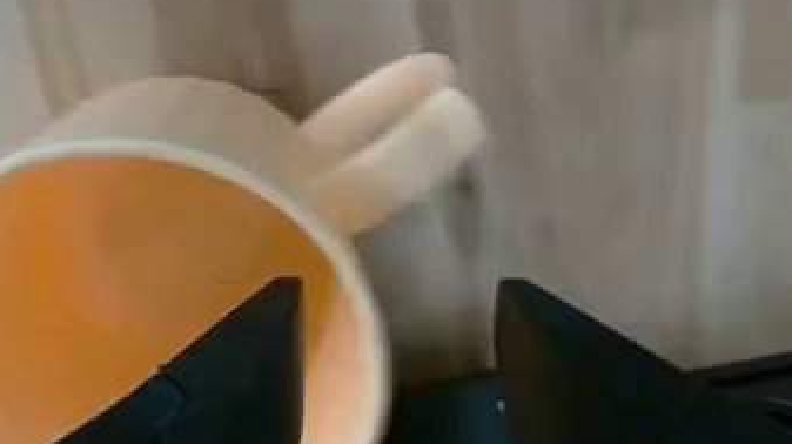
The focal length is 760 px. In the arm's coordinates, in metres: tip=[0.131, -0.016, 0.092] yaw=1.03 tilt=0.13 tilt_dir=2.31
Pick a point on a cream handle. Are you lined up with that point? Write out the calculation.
Cream handle: at (396, 132)
Going straight down, the gripper lands at: (366, 173)
Gap right in the picture ≈ 0.001 m
Gap up in the picture ≈ 0.022 m
Picture right, in the arm's axes = (cos(yaw), sin(yaw)) = (cos(1.03), sin(1.03)) = (0.515, 0.857)
Picture up, in the arm's axes = (-sin(yaw), cos(yaw)) = (-0.857, 0.515)
Move = gap right · picture right + gap up · picture up = 0.001 · (0.515, 0.857) + 0.022 · (-0.857, 0.515) = (-0.018, 0.012) m
Goal = tip + move = (0.131, -0.016) + (-0.018, 0.012) = (0.113, -0.004) m
Distance to move = √((-0.018)² + 0.012²) = 0.022 m
Lined up (within 0.02 m)? 0.022 ≥ 0.02, so no
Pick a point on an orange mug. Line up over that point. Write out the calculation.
Orange mug: at (83, 254)
Going straight down, the gripper lands at: (366, 173)
Gap right in the picture ≈ -0.077 m
Gap up in the picture ≈ -0.021 m
Picture right, in the arm's axes = (cos(yaw), sin(yaw)) = (cos(1.03), sin(1.03)) = (0.515, 0.857)
Picture up, in the arm's axes = (-sin(yaw), cos(yaw)) = (-0.857, 0.515)
Move = gap right · picture right + gap up · picture up = -0.077 · (0.515, 0.857) + (-0.021) · (-0.857, 0.515) = (-0.022, -0.077) m
Goal = tip + move = (0.131, -0.016) + (-0.022, -0.077) = (0.109, -0.093) m
Distance to move = √((-0.022)² + (-0.077)²) = 0.080 m
Lined up already (within 0.02 m)? 0.080 ≥ 0.02, so no
